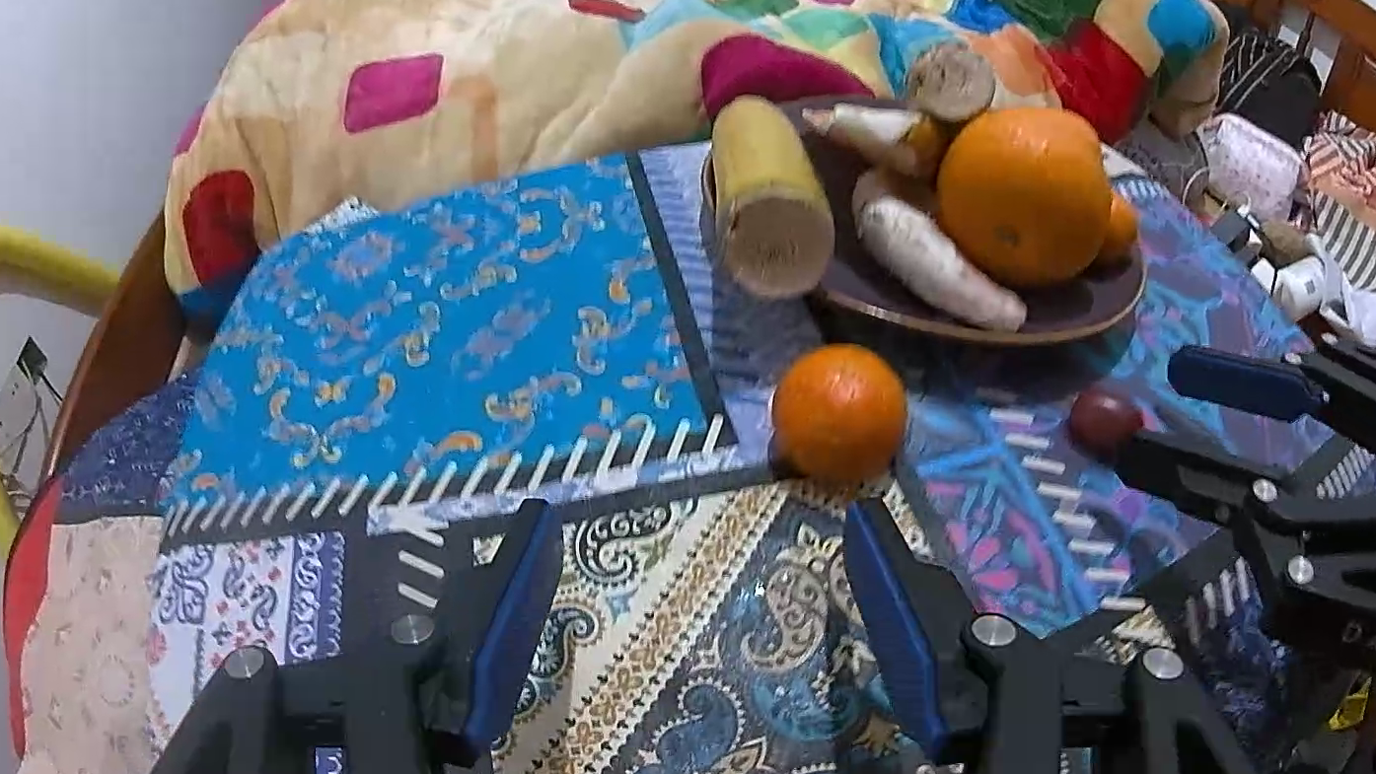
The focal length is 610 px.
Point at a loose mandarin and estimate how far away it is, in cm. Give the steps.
Position in the image: (839, 410)
Endpoints: (808, 481), (870, 351)
Size in the image = √((870 − 808)² + (481 − 351)²) = 144 px
True size ≈ 3.8 cm
Depth = focal length × true size / size in the image = 610 × 3.8 / 144 = 16.1 cm
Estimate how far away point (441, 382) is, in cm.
19.0
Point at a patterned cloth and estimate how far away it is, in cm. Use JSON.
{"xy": [458, 315], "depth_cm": 21.3}
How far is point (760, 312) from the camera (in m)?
0.213
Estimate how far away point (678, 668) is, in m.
0.128
